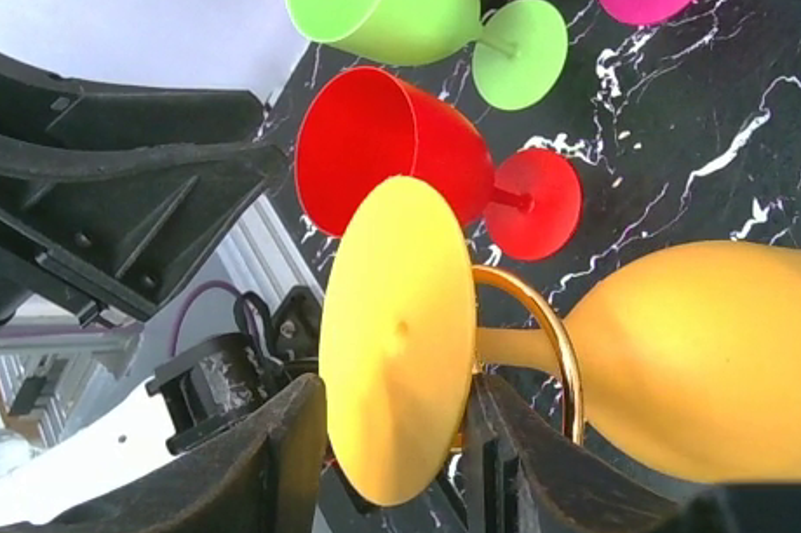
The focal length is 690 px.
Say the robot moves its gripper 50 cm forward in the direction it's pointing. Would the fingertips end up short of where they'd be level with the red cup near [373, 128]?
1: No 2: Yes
1: No
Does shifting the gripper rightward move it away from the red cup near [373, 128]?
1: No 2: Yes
2: Yes
